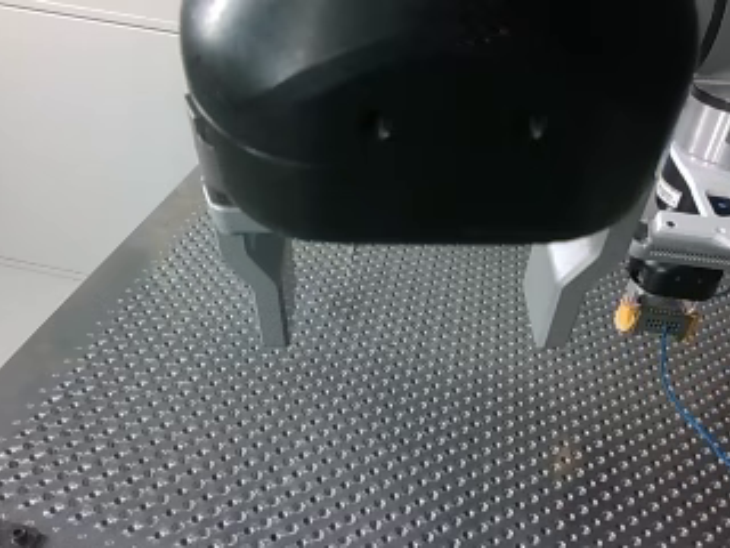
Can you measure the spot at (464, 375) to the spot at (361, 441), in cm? 14.2
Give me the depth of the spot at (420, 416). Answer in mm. 623
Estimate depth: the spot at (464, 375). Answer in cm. 67.9
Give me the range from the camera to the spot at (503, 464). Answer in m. 0.587
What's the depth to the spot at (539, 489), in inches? 22.4
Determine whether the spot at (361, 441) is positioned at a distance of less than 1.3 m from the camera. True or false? True
